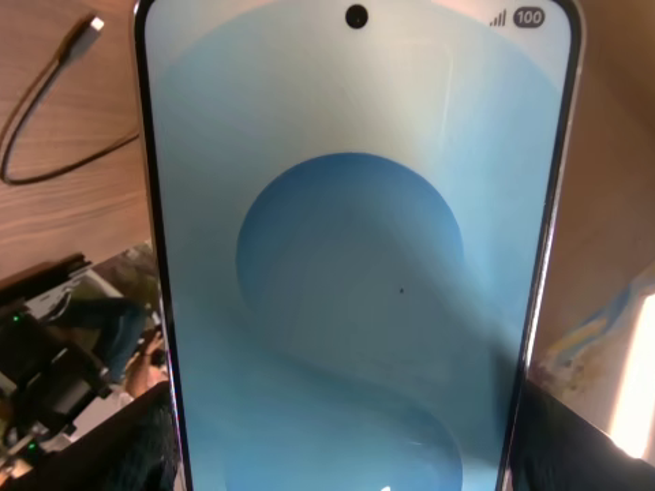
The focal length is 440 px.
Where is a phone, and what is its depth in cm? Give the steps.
Location: (358, 120)
Edge pixels: (156, 245), (547, 245)
Span in the image = 547 - 156 = 391 px
Real span ≈ 7.2 cm
Depth = focal length · real span / span in the image = 440 · 7.2 / 391 = 8.1 cm
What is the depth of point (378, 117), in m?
0.075
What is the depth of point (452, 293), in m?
0.084
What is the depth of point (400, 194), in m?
0.079
